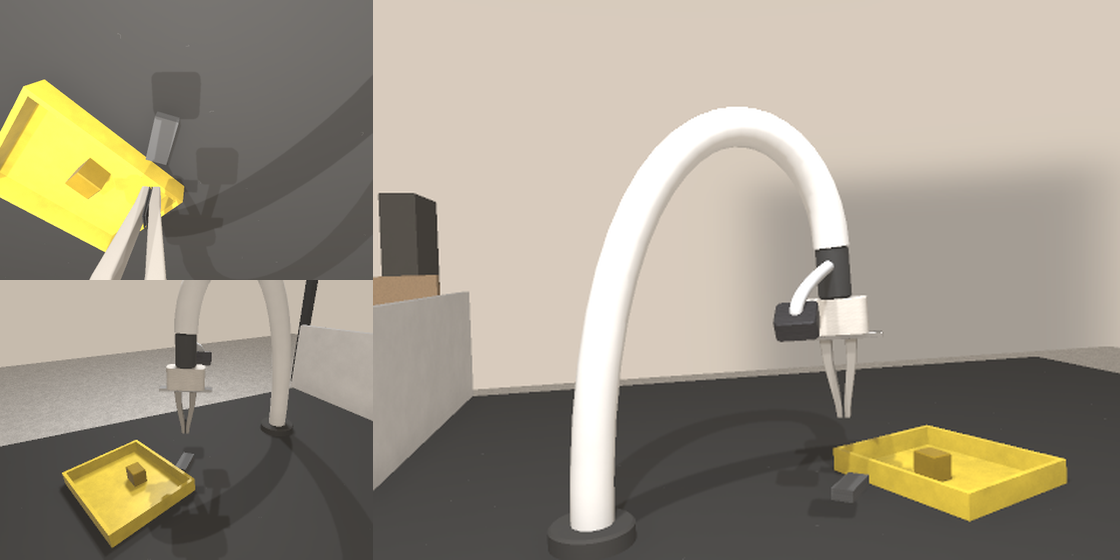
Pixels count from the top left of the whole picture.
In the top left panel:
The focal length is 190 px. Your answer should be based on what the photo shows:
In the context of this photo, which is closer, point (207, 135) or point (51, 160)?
point (207, 135)

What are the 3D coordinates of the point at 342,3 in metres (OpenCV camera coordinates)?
(0.135, -0.118, 0.167)

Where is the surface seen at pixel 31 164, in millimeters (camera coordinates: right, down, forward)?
(-224, 35, 278)

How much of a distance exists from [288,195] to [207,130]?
0.162 meters

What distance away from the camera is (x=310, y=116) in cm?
22.0

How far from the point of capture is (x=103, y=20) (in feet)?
0.605

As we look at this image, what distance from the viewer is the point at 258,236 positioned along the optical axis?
335 mm

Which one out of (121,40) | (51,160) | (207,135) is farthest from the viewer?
(51,160)

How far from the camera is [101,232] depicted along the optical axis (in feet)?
1.124

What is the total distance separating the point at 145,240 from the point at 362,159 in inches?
14.23

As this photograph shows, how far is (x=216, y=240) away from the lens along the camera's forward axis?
0.349m

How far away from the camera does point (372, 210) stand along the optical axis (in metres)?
0.288

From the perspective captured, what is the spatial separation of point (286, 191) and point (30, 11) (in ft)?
1.206

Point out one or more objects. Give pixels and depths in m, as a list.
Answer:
- block (161, 138): 0.230 m
- tray (59, 153): 0.265 m

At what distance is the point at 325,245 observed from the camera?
33.6cm

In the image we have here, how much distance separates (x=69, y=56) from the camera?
0.203m

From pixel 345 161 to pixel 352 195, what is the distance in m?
0.068

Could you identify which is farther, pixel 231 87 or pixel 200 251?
pixel 200 251
